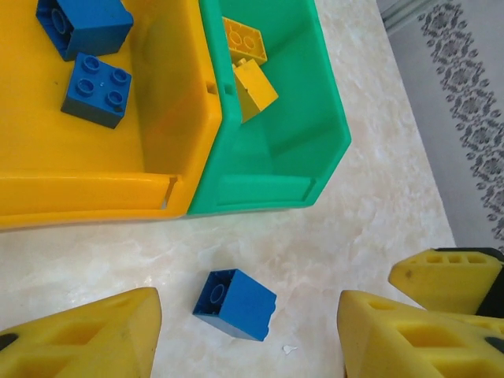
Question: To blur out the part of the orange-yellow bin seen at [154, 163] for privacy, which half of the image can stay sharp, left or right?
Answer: right

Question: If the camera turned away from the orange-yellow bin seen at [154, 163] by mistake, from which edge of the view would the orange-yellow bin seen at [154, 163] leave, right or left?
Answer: left

